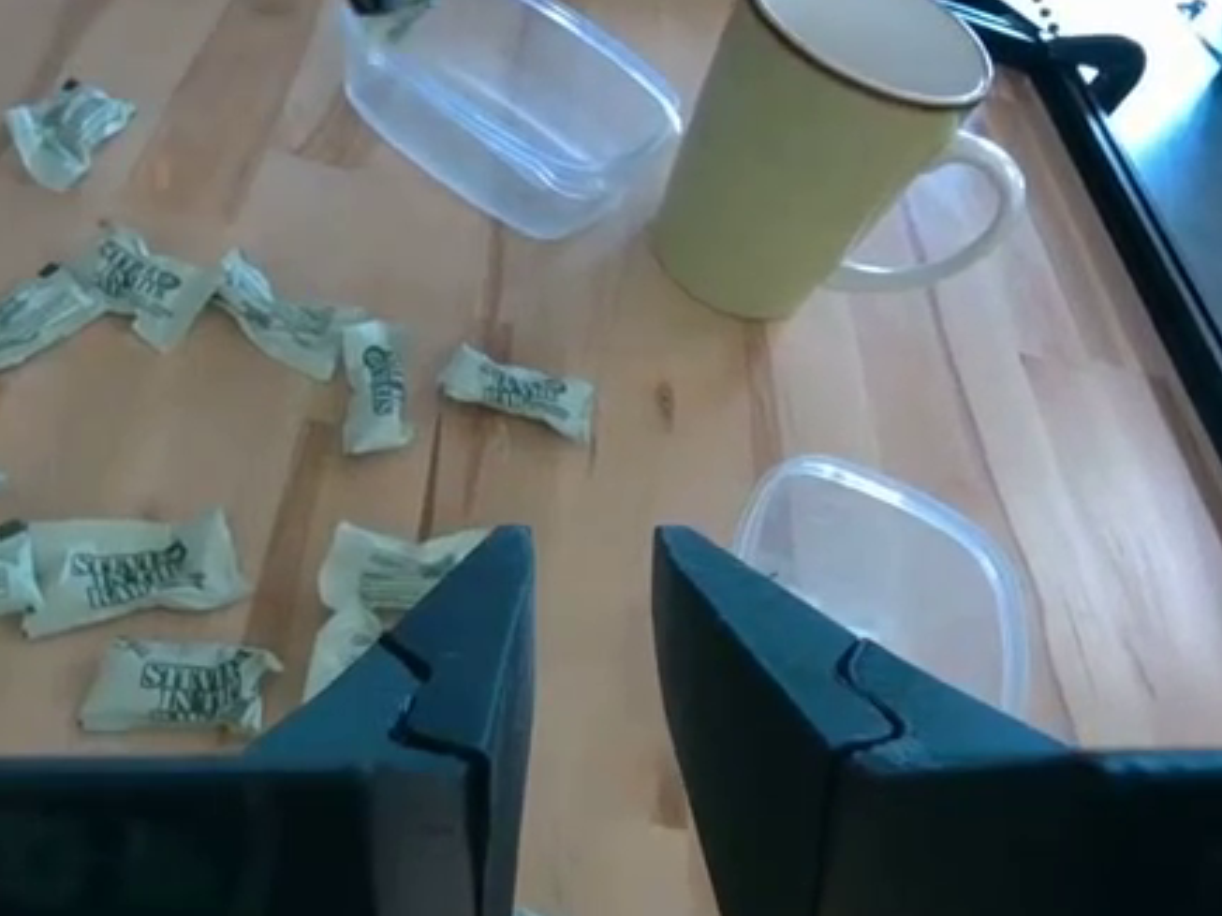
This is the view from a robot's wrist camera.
Measured in real life, the narrower of the cup and the packet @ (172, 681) is the packet.
In the image, the packet is, relative to the cup, on the left.
the on-screen vertical direction for getting the packet to the cup is up
